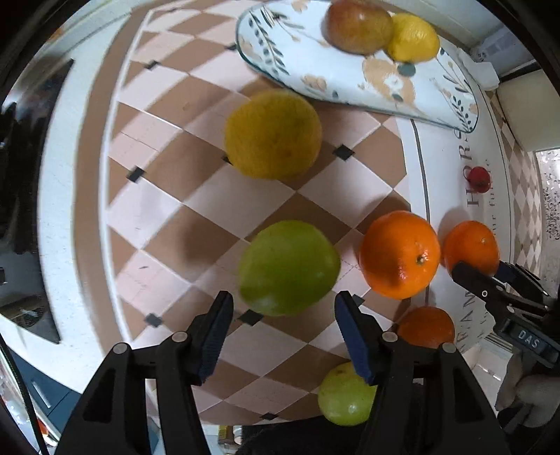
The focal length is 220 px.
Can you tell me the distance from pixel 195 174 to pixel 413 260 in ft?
0.55

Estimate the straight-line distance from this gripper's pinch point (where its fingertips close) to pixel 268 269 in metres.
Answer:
0.03

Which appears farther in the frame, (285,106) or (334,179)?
(334,179)

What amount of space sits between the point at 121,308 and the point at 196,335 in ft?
0.43

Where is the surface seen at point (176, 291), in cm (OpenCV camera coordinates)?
(-8.3, 4.1, 15.0)

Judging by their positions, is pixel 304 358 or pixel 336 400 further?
pixel 304 358

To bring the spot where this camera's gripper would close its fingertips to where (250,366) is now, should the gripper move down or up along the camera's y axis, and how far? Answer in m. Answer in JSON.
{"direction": "down", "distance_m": 0.076}

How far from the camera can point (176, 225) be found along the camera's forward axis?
0.482ft

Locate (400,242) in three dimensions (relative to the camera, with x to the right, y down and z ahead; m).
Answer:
(0.079, 0.003, 0.127)

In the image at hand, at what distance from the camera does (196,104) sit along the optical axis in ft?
0.46

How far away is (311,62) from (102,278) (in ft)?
0.88

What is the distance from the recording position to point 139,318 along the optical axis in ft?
0.48

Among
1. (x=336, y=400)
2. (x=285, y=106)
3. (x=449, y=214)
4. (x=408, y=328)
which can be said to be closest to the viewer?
(x=285, y=106)

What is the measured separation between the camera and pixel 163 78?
0.440ft

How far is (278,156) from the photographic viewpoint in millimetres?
116

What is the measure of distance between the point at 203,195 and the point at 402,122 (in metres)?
0.19

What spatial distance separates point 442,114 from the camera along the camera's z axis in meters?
0.16

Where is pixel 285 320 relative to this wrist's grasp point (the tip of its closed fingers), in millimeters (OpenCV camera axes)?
(3, 30, 31)

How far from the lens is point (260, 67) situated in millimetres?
137

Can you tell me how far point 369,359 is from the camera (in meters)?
0.06

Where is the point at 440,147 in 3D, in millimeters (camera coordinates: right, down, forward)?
(171, -99, 169)

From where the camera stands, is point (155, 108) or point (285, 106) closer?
point (285, 106)

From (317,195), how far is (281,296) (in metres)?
0.08

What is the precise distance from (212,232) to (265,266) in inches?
2.39

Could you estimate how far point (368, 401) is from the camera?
0.392ft

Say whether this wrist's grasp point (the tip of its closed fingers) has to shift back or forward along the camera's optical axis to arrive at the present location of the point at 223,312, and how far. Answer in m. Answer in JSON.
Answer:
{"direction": "back", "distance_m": 0.033}

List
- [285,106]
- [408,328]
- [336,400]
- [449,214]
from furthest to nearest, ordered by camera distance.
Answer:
[449,214] → [408,328] → [336,400] → [285,106]
